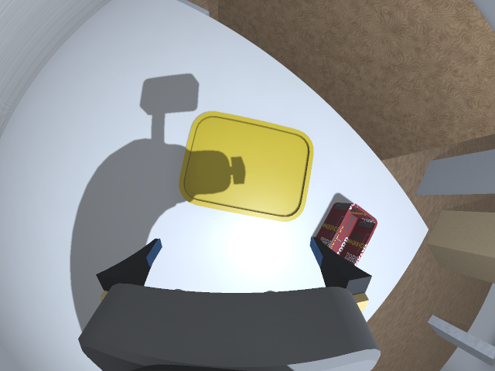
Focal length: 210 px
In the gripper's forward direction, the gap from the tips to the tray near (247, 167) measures 21 cm.
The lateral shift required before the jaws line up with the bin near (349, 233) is 19 cm right.
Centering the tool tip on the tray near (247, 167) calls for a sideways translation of 1 cm right.
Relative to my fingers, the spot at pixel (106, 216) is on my left.
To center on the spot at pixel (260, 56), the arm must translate right.
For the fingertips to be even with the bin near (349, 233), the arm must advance 18 cm.
